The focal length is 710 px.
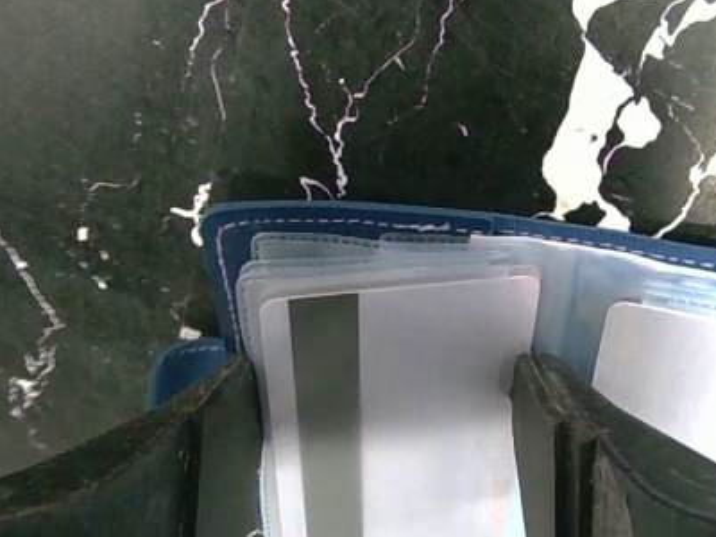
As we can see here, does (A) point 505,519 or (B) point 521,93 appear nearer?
(B) point 521,93

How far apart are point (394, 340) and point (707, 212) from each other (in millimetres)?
62

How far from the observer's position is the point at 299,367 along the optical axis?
13.4cm

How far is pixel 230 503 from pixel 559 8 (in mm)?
96

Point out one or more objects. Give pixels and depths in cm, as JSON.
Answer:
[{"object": "pale credit card", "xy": [428, 423], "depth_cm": 14.5}]

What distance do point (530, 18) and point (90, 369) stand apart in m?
0.14

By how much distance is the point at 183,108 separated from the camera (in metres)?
0.14

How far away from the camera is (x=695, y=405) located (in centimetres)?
13.1

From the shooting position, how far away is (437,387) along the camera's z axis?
0.14m

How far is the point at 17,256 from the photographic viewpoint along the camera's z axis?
17.8 cm

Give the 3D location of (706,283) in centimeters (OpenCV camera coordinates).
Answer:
(6.3, 0.3, 12.2)

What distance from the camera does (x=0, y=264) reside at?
0.18m

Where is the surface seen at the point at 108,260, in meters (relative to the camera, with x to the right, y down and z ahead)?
(-0.058, -0.002, 0.170)

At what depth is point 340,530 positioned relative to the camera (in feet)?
0.52

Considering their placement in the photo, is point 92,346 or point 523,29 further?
point 92,346

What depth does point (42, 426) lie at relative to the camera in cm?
21.0

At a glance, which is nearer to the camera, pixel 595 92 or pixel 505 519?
pixel 595 92

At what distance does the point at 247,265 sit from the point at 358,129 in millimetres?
33
